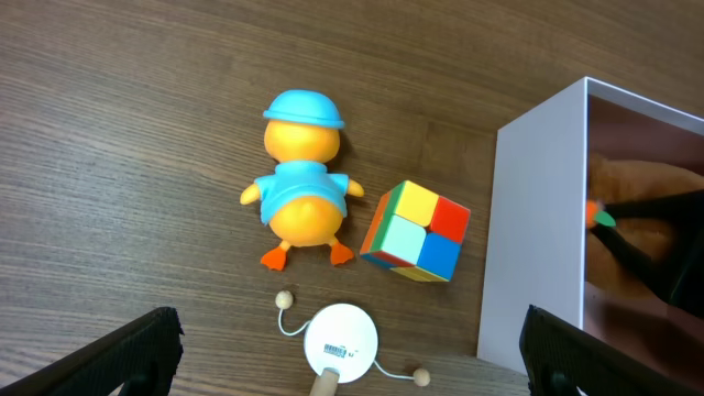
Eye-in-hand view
Operator: Suppose a coordinate system puts the colour cube located at (414, 238) at a lower x than the plush located at (624, 180). Toward which image side, right or left, does x increase?
Robot: right
Operator: Which sideways nudge to the colour cube located at (414, 238) is the risky one with the plush located at (624, 180) nearby, right or left from the camera's view?
Robot: right
